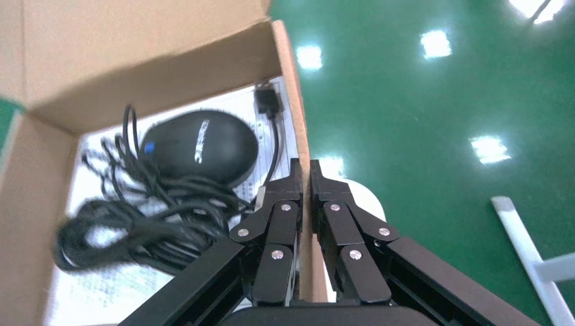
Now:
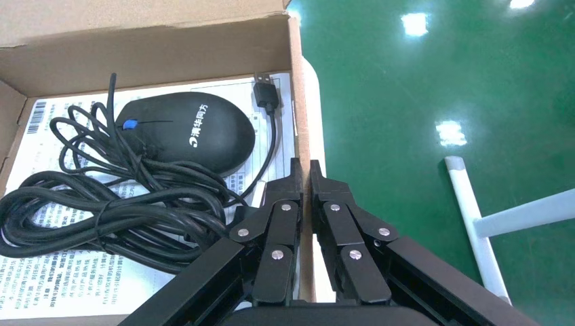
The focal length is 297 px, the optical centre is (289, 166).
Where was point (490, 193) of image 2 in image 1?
[547, 232]
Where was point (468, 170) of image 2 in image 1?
[518, 210]
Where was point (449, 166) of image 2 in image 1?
[496, 207]
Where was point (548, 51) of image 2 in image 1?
out of view
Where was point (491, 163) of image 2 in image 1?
[545, 203]
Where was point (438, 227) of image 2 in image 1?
[497, 275]
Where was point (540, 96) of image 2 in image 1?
out of view
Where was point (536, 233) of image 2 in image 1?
out of view
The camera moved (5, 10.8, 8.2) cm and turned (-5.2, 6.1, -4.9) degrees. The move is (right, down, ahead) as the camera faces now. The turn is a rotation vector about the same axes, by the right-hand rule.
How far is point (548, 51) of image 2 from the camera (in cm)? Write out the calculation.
In image 1: out of view, so can't triangulate
Depth ≈ 112.3 cm
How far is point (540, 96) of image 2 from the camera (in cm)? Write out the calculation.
In image 1: out of view, so can't triangulate
Depth ≈ 105.6 cm
